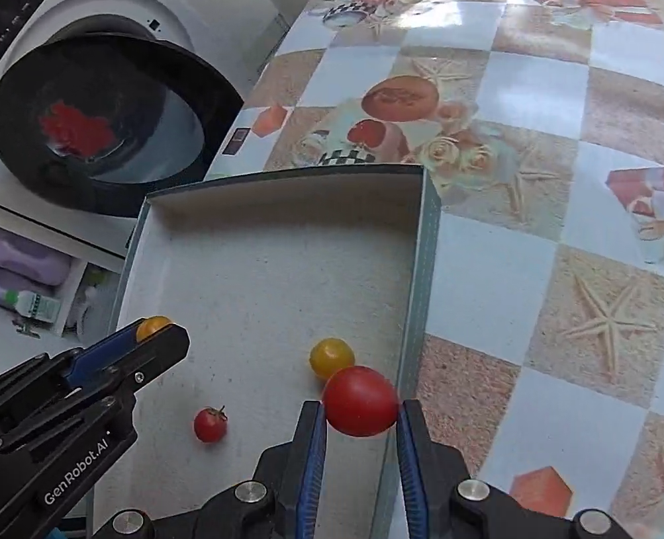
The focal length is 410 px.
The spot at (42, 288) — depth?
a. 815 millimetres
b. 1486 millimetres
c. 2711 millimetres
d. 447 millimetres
a
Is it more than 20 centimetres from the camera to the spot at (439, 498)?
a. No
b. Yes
a
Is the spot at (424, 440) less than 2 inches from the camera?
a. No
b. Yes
a
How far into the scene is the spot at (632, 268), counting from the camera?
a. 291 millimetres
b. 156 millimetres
b
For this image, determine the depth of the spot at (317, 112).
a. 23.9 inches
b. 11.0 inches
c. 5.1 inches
b
